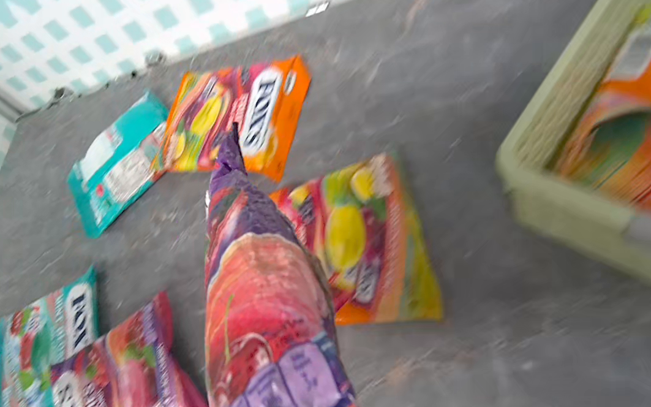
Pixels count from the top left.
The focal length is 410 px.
- Give me the range from the camera to the point at <414, 285>. Round it.
- 31 cm.
- Let me know whether the point at <136, 268> is farther from the camera than 62 cm.
- No.
- When you look at this photo, can you tell me which of the two, the point at <17, 382> or the point at <421, 314>, is positioned farther away from the camera that took it?
- The point at <17, 382>.
- Depth to the point at <302, 350>, please. Round it.
- 8 cm.
